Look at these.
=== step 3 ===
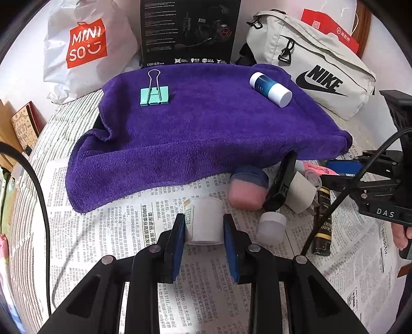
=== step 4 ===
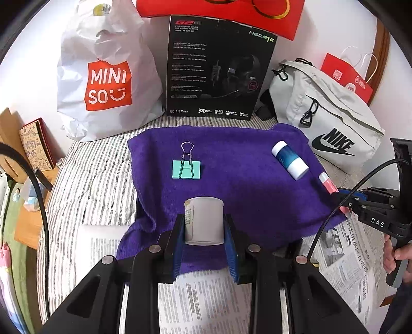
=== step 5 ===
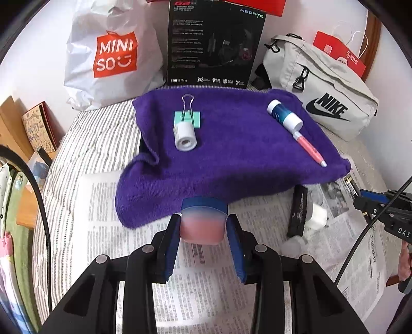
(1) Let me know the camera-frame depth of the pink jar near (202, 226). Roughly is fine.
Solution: 0.11 m
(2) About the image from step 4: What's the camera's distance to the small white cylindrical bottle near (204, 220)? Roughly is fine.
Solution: 0.10 m
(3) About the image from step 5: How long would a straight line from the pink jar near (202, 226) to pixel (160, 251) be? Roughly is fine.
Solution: 0.04 m
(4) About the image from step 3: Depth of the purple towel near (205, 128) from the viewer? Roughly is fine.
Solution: 0.18 m
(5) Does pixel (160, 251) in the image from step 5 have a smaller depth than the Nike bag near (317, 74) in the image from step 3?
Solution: yep
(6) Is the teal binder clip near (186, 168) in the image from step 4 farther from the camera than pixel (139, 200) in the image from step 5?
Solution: yep
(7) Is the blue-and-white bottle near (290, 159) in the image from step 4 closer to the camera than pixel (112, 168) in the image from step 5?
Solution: nope
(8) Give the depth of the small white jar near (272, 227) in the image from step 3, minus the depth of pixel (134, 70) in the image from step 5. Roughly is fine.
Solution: -0.12 m
